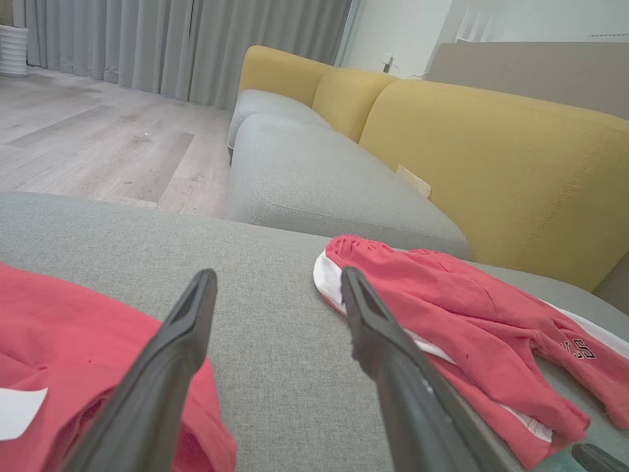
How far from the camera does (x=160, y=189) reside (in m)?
1.287

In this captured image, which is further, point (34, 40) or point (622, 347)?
point (34, 40)

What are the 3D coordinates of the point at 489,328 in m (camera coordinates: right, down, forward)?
(0.165, 0.088, 0.317)

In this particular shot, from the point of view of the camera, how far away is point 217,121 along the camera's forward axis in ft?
9.222

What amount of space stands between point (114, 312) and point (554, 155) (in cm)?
85.2

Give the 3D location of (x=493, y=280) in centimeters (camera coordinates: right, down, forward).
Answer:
(18.9, 4.8, 36.0)

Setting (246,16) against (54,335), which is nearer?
(54,335)

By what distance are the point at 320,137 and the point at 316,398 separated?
1146 millimetres

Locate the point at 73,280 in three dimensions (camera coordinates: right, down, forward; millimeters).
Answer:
(-201, 37, 242)

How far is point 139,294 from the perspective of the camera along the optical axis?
251 mm

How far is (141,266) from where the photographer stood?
284 mm

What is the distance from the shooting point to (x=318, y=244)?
0.443 m

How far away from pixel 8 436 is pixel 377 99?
5.674 ft

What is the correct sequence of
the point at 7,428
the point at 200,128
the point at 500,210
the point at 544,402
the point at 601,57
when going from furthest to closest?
the point at 200,128 → the point at 601,57 → the point at 500,210 → the point at 544,402 → the point at 7,428

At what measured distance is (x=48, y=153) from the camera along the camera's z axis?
4.165 ft

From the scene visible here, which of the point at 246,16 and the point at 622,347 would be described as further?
the point at 246,16

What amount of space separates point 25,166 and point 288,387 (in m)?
1.480

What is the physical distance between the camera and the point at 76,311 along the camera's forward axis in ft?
0.651

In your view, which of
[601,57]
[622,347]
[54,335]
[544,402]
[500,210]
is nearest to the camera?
[54,335]

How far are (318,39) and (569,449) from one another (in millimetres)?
3843

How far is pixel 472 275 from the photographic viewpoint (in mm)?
354

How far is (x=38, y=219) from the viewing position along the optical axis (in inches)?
12.19

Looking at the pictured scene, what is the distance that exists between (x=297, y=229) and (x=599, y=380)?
0.483m
